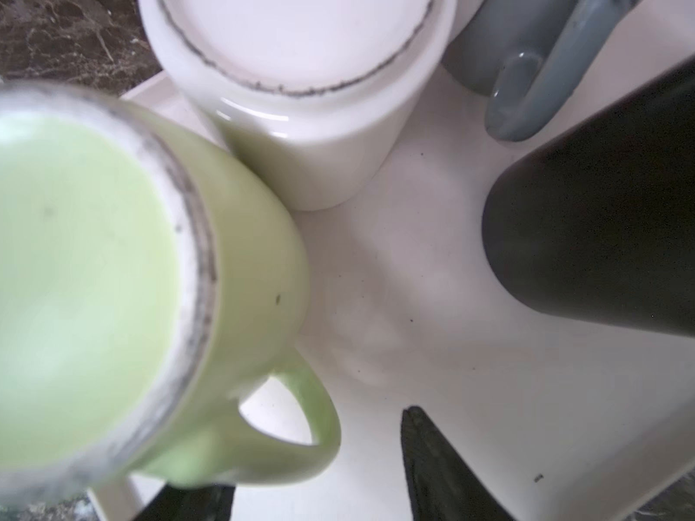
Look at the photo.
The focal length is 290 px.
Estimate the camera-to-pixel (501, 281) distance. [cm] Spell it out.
Fifteen centimetres

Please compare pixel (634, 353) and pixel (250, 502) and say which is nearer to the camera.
Pixel (250, 502)

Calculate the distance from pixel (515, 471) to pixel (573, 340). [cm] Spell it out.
Seven centimetres

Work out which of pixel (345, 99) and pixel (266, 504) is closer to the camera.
Pixel (345, 99)

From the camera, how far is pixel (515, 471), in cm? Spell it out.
Fifteen centimetres

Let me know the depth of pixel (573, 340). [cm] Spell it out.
Fifteen centimetres

